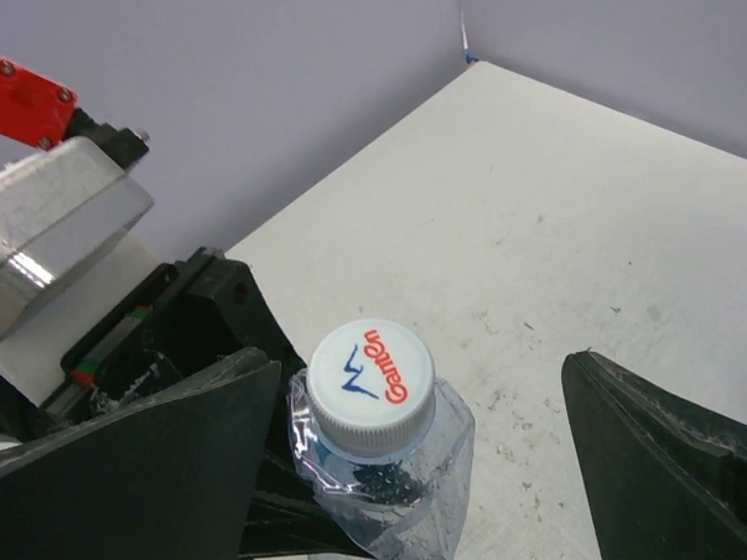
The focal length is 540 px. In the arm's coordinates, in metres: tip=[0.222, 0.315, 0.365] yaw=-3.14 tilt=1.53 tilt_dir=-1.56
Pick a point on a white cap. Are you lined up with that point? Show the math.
White cap: at (372, 371)
Spot straight below the gripper: (417, 358)
Offset right in the image ≈ -0.007 m
Offset up in the image ≈ -0.014 m
Image right, in the arm's axes = (cos(yaw), sin(yaw)) = (cos(-3.14), sin(-3.14)) = (-1.000, -0.002)
Image up, in the arm's axes = (-sin(yaw), cos(yaw)) = (0.002, -1.000)
Move = offset right * image right + offset up * image up = -0.007 * (-1.000, -0.002) + (-0.014) * (0.002, -1.000) = (0.007, 0.014) m
New position = tip + move = (0.222, 0.315) + (0.007, 0.014) = (0.229, 0.329) m
Distance to move = sqrt(0.007^2 + 0.014^2) = 0.016 m
Lined up (within 0.02 m)? 0.016 < 0.02, so yes
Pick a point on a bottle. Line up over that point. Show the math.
Bottle: at (383, 423)
Spot straight below the gripper: (417, 358)
Offset right in the image ≈ -0.004 m
Offset up in the image ≈ -0.026 m
Image right, in the arm's axes = (cos(yaw), sin(yaw)) = (cos(-3.14), sin(-3.14)) = (-1.000, -0.002)
Image up, in the arm's axes = (-sin(yaw), cos(yaw)) = (0.002, -1.000)
Move = offset right * image right + offset up * image up = -0.004 * (-1.000, -0.002) + (-0.026) * (0.002, -1.000) = (0.004, 0.026) m
New position = tip + move = (0.222, 0.315) + (0.004, 0.026) = (0.226, 0.341) m
Distance to move = sqrt(0.004^2 + 0.026^2) = 0.026 m
Lined up already (within 0.02 m)? 0.026 >= 0.02, so no
